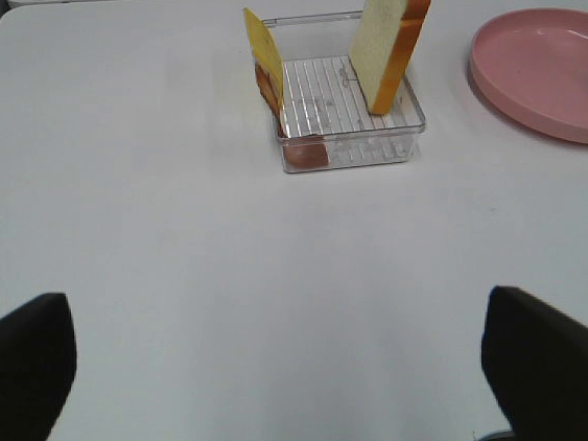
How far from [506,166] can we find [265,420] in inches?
12.44

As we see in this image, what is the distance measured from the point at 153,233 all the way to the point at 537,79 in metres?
0.433

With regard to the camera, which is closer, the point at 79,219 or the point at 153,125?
the point at 79,219

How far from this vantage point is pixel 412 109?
0.481 meters

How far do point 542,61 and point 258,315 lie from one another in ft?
1.429

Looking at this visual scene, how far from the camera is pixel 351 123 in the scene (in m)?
0.522

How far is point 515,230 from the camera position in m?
0.445

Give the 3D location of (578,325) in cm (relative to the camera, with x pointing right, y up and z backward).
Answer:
(5.4, -2.0, -10.2)

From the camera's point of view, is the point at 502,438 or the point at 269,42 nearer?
the point at 502,438

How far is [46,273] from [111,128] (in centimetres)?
17.0

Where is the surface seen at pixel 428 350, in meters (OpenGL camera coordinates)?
(0.096, -0.092, -0.378)

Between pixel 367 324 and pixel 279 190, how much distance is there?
14.6 cm

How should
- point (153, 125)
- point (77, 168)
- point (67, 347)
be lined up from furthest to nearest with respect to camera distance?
point (153, 125)
point (77, 168)
point (67, 347)

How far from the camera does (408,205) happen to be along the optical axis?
1.509ft

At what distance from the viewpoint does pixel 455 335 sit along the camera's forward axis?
0.386 m

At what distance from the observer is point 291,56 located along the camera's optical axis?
58.3 cm

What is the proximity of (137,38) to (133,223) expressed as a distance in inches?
11.08

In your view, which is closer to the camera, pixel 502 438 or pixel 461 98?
pixel 502 438

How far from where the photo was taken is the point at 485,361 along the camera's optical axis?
125 mm

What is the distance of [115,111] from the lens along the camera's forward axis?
1.737 ft

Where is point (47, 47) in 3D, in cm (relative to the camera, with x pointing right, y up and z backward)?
(-29.1, 20.4, -59.5)

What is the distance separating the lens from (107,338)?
380 millimetres

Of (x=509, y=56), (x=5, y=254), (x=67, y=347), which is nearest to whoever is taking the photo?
(x=67, y=347)
